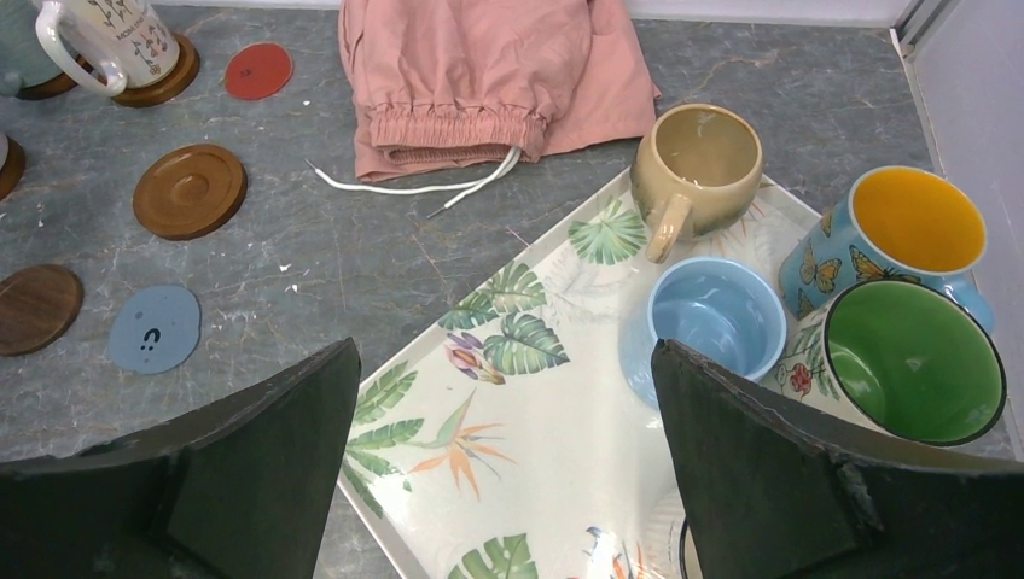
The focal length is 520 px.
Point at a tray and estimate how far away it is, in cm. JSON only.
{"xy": [506, 479], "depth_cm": 38.9}
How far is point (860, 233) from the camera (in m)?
0.332
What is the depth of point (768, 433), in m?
0.083
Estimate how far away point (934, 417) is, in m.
0.330
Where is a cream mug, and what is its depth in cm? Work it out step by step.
Pixel: (115, 30)
Edge pixels: (44, 48), (179, 48)
Span in pixels = 179 − 44 = 135 px
Actual span ≈ 12.7 cm
Distance = focal length × actual span ÷ span in pixels = 520 × 12.7 ÷ 135 = 48.9 cm
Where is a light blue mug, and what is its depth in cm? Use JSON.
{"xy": [901, 232], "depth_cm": 37.3}
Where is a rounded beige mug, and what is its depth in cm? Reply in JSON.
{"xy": [698, 165], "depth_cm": 45.0}
